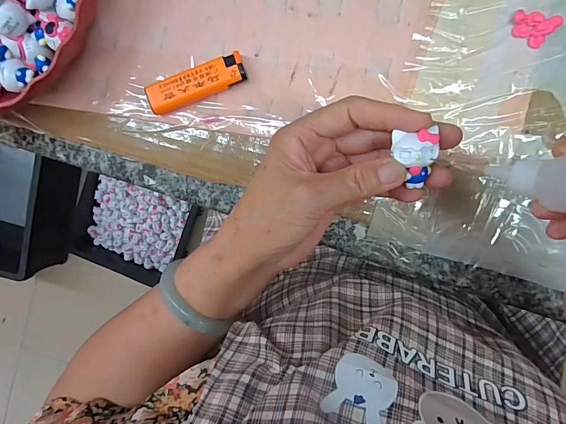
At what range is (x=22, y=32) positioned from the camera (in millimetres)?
286

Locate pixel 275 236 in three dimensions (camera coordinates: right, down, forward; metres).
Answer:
(-0.004, 0.014, 0.211)

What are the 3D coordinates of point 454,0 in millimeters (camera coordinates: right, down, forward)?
(128, -157, 276)

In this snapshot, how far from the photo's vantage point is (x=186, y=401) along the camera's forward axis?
0.717 feet

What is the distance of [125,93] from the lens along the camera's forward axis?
12.48 inches

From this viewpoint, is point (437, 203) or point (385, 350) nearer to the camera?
point (385, 350)

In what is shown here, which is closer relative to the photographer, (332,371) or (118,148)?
(332,371)

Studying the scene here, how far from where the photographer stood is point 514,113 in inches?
10.97

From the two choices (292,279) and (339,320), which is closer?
(339,320)

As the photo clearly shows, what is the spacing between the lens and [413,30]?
0.923 feet

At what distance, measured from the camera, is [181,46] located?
0.303 metres

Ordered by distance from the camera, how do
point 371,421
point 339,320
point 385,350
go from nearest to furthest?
point 371,421
point 385,350
point 339,320

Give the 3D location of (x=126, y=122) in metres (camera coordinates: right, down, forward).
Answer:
(-0.132, -0.075, 0.314)

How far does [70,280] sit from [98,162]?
1.057m

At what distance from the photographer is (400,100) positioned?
28.5 cm

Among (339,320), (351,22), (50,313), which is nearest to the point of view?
(339,320)

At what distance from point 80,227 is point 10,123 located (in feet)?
2.715

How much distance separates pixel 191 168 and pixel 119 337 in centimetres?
14.1

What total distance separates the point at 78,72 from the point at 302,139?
0.222 meters

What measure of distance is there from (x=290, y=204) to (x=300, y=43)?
0.153 m

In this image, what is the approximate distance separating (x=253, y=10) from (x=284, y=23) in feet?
0.089

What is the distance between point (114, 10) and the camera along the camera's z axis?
307 mm

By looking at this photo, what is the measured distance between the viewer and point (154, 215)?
3.391 ft
